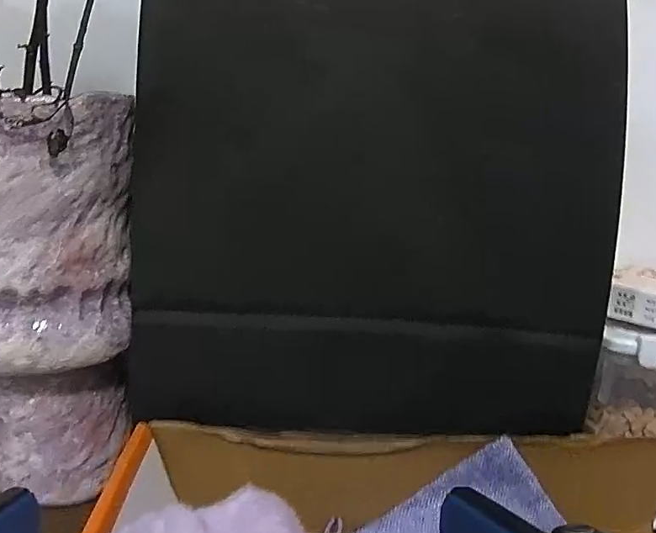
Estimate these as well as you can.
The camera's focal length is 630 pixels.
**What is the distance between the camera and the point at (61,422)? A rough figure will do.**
Roughly 13 in from the viewpoint.

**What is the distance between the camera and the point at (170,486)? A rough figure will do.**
Roughly 12 in from the viewpoint.

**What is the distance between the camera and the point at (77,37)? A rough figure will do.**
Roughly 14 in from the viewpoint.

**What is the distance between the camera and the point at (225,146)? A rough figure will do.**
Roughly 12 in from the viewpoint.

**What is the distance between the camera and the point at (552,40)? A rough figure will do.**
Roughly 11 in from the viewpoint.

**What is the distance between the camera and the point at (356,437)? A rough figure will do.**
Roughly 12 in from the viewpoint.

